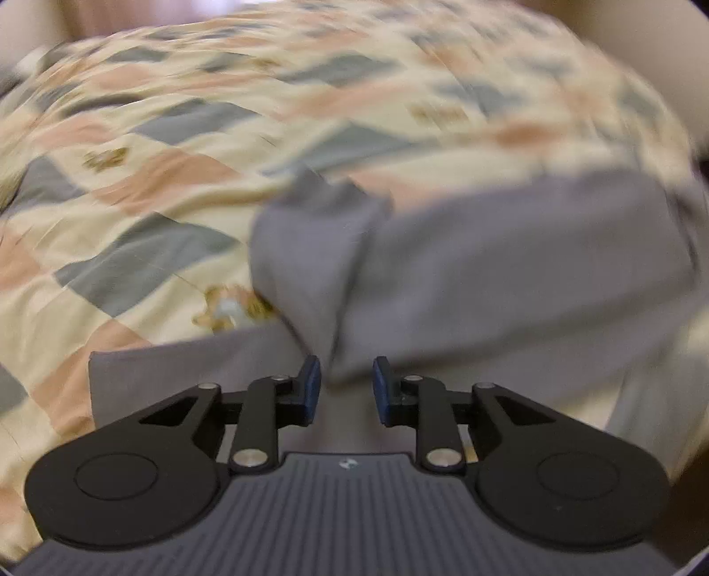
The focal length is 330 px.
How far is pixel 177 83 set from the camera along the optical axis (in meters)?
0.499

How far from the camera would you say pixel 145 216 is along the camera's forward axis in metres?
0.301

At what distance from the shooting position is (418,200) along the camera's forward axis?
1.013 feet

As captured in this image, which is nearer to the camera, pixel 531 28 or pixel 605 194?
pixel 605 194

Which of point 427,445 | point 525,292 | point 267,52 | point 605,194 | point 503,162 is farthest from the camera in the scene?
point 267,52

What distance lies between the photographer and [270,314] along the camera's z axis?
25.4 centimetres

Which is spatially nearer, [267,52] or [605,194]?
[605,194]

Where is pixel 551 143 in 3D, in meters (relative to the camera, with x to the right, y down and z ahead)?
(0.299, -0.204, 0.388)

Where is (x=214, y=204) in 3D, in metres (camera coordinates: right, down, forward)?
(-0.138, -0.082, 0.319)

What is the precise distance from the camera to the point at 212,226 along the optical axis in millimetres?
302

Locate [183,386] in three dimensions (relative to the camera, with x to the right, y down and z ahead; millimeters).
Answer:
(-118, 74, 210)

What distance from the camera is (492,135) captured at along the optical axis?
39.4cm

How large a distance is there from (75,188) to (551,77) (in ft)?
2.916

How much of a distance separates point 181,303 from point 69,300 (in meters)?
0.132

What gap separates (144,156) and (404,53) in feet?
1.599

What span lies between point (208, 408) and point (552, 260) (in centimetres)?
27.5

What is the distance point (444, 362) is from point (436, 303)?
42mm

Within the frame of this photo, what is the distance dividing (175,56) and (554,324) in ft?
2.973

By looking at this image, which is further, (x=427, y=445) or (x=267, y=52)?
(x=267, y=52)

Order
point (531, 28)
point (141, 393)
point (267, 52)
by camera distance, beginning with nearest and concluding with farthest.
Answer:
point (141, 393)
point (267, 52)
point (531, 28)

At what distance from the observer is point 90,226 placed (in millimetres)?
300

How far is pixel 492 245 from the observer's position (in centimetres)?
25.1

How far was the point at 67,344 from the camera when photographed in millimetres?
220
